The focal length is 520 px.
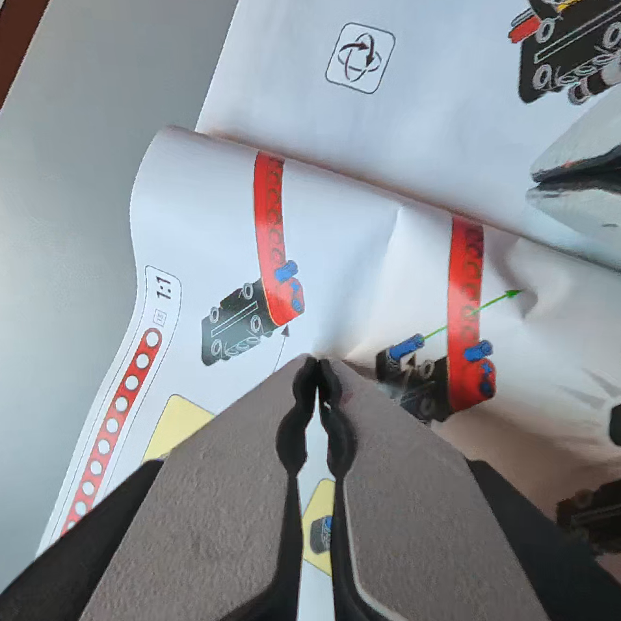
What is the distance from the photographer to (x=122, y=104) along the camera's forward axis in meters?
0.196

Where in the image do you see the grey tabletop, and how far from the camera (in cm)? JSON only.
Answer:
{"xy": [19, 330], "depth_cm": 19.8}

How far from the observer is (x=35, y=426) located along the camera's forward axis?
189 millimetres

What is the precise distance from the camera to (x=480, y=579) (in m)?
0.067

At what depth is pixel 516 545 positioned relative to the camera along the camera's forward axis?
0.073 metres

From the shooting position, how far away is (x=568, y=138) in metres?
0.127

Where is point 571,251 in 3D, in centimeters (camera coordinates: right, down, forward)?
(6.6, -1.2, 13.6)

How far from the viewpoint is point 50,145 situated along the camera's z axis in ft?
0.672

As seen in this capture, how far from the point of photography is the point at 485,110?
150 mm

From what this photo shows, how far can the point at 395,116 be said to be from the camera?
15.9 cm
